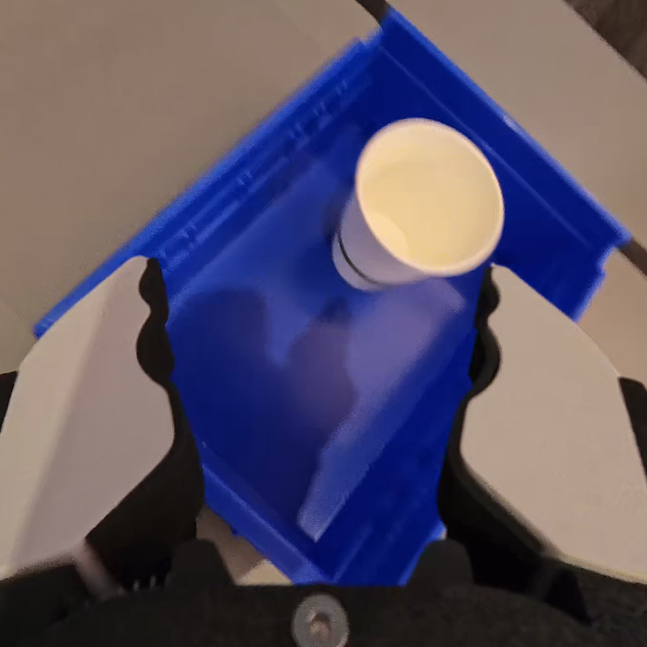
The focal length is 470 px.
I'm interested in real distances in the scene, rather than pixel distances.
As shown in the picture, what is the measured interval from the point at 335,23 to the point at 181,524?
43.5 cm

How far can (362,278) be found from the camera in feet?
1.074

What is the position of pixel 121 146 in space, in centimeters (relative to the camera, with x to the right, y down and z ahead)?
(-14.8, -13.0, 34.0)

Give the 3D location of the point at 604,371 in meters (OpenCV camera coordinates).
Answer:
(0.052, 0.009, 0.089)

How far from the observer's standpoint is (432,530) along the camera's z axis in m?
0.249

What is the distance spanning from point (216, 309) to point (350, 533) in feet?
0.565

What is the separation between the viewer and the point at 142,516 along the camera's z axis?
0.066 metres

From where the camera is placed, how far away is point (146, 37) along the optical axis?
35.6 cm

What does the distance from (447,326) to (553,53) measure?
30.3 centimetres

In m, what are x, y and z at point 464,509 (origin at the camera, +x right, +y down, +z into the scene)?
(0.021, 0.028, 0.073)

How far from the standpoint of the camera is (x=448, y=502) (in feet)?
0.252

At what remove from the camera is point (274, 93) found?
1.229 feet

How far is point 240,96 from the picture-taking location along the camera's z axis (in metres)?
0.368

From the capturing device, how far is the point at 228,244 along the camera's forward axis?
0.341 metres

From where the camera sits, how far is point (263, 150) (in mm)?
273
